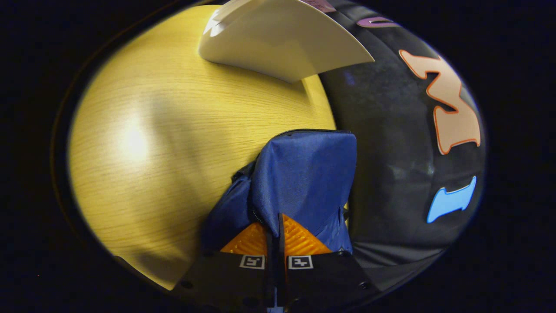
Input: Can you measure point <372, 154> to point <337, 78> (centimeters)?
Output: 33.2 cm
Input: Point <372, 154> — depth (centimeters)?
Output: 39.8 cm
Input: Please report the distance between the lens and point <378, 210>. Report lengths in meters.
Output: 0.393 m
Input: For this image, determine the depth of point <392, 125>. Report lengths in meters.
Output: 0.317 m
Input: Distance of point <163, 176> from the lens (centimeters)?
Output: 8.7 cm
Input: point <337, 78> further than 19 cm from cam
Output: Yes
